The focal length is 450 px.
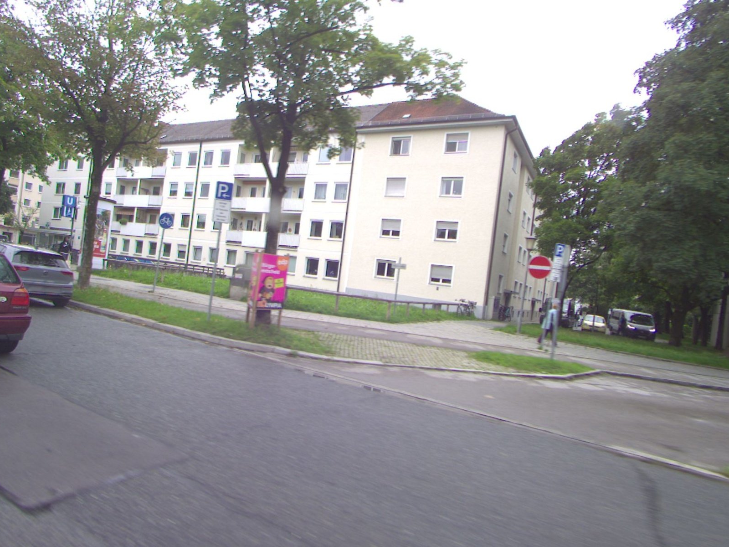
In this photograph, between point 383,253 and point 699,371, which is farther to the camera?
point 383,253

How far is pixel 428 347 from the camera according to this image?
1223cm

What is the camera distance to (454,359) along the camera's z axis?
1102 centimetres

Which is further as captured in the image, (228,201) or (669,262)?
(669,262)

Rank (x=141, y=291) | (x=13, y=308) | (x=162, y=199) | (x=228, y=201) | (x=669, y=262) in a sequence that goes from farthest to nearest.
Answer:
(x=162, y=199) > (x=141, y=291) > (x=669, y=262) > (x=228, y=201) > (x=13, y=308)

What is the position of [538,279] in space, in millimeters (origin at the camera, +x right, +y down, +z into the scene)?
(4521, 147, 11904)

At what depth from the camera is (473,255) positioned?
2997cm

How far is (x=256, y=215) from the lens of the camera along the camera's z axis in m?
40.6

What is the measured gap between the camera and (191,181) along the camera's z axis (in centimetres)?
4313

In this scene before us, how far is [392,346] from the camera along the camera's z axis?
38.3 ft

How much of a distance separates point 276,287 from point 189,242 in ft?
117

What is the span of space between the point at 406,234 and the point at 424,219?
1.64 m

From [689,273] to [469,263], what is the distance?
602 inches

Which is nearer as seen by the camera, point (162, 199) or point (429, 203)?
point (429, 203)

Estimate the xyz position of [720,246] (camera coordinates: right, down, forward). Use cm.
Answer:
(1221, -88, 1602)

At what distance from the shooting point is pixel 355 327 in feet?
46.0

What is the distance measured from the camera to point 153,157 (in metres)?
16.1

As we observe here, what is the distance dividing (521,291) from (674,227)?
27782mm

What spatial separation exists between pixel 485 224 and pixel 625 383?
762 inches

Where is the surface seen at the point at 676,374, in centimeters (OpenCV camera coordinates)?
(930, 291, 1377)

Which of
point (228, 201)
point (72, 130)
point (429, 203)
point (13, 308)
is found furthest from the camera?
point (429, 203)

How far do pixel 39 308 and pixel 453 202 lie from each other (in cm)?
2787

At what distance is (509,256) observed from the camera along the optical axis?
35.0 meters
